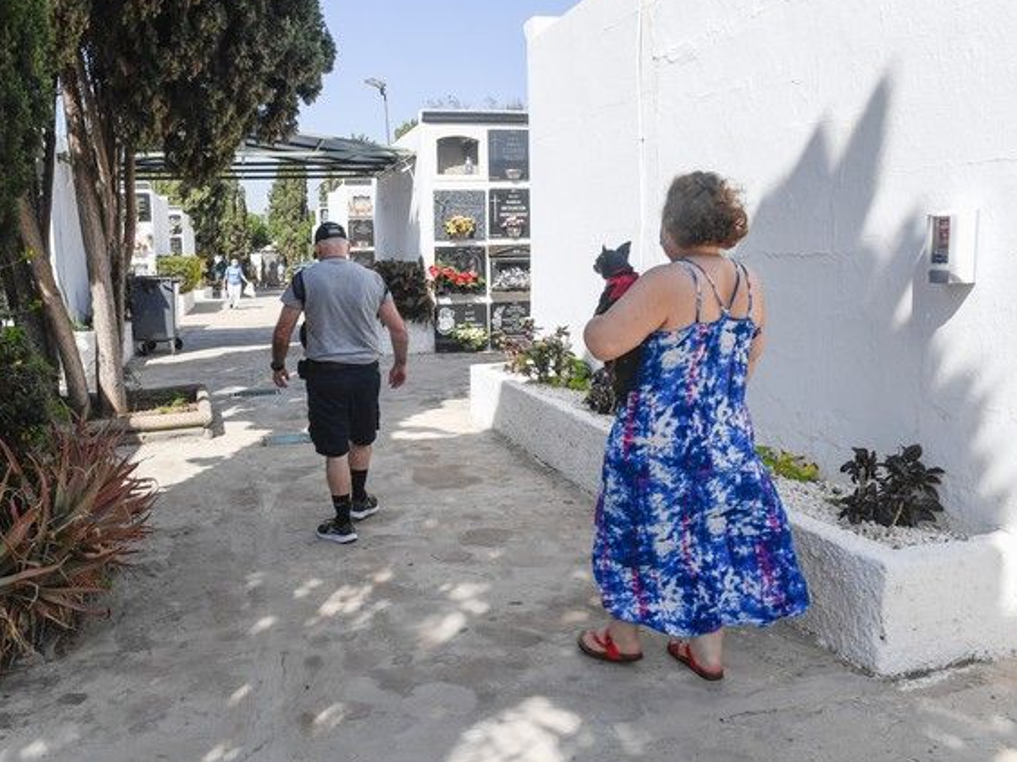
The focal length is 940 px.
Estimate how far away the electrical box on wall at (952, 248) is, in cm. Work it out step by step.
Edge pixels: (954, 212), (951, 284)
Actual size ≈ 25.8 cm
Apparent size = √((954 − 951)² + (284 − 212)²) = 72 px
Distance = focal length × actual size ÷ apparent size = 940 × 25.8 ÷ 72 = 336.8 cm
